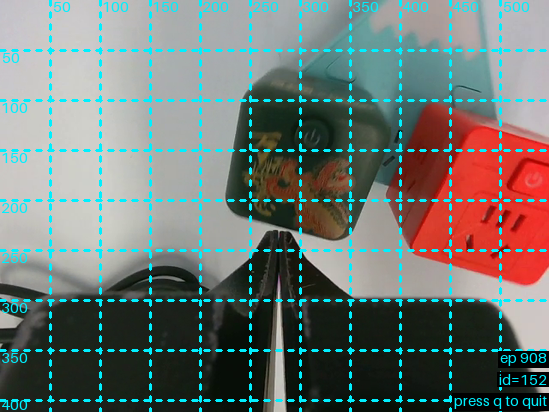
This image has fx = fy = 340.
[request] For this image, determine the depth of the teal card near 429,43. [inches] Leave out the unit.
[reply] 7.9
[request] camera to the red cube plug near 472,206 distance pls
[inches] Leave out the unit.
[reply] 5.4
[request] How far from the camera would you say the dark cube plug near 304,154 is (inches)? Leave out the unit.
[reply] 5.0
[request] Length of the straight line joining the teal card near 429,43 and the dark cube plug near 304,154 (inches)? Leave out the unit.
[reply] 5.3
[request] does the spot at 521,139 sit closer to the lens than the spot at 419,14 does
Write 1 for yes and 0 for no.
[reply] 1
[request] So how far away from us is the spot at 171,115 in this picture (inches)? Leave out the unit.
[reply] 8.7
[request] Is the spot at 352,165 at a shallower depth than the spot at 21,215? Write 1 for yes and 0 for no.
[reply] 1
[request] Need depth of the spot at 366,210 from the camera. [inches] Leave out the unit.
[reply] 9.0
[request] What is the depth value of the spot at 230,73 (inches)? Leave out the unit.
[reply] 8.5
